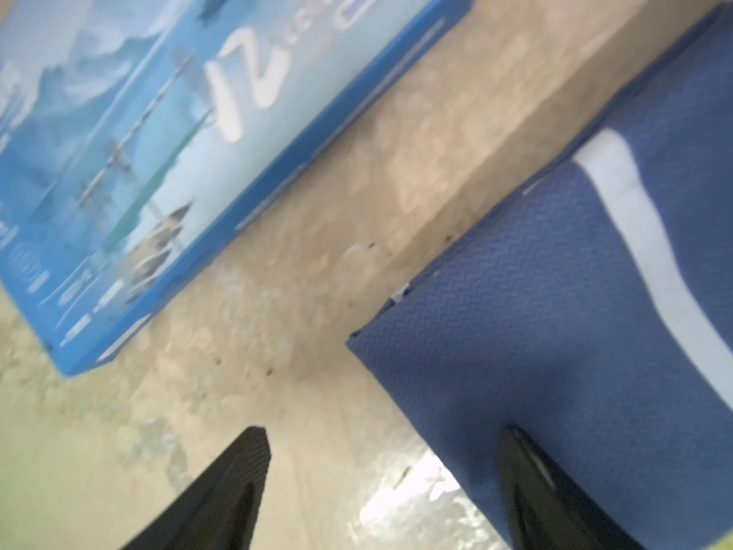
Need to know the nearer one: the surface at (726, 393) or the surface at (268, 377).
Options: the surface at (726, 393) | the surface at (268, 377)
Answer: the surface at (726, 393)
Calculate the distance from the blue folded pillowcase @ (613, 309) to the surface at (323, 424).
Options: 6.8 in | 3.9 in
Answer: 3.9 in
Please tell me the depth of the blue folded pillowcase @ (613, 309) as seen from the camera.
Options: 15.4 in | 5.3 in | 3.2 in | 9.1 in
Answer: 3.2 in
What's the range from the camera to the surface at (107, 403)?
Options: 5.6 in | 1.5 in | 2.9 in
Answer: 5.6 in
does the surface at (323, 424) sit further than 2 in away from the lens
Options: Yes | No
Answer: Yes
